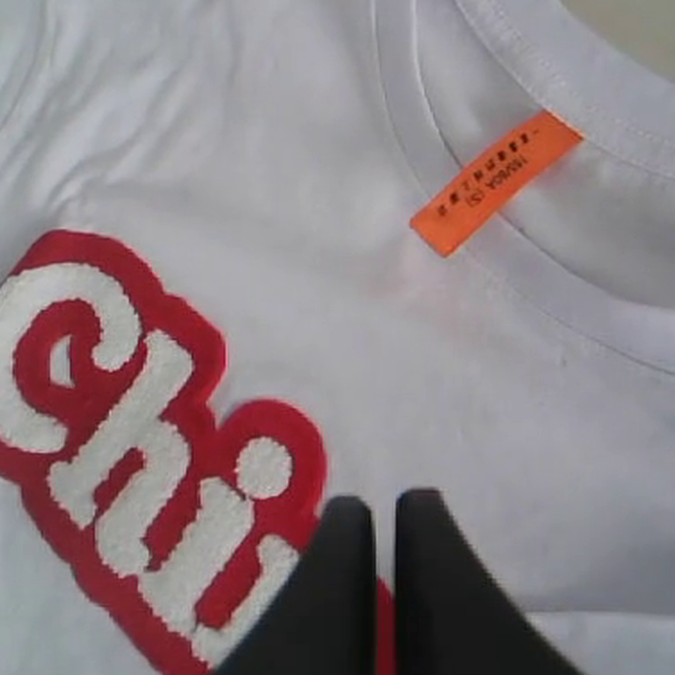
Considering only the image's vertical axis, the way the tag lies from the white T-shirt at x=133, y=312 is up.
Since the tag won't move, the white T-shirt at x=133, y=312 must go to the right in the image to meet it.
